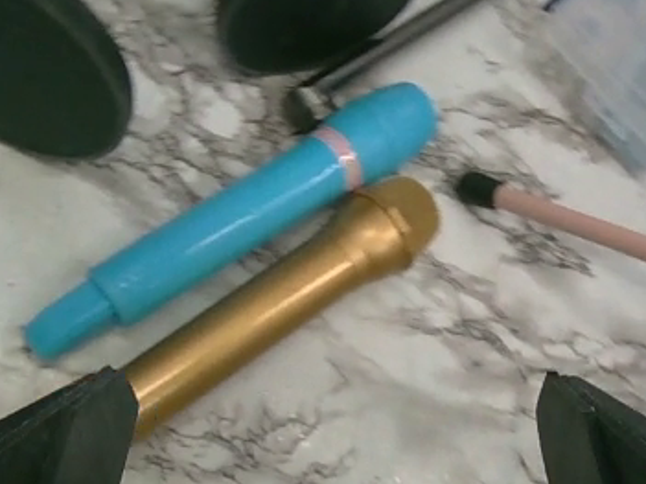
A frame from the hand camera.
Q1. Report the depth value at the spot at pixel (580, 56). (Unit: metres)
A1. Around 0.457 metres

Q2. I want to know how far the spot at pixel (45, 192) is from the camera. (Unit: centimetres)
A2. Around 34.7 centimetres

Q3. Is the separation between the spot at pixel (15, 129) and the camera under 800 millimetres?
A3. Yes

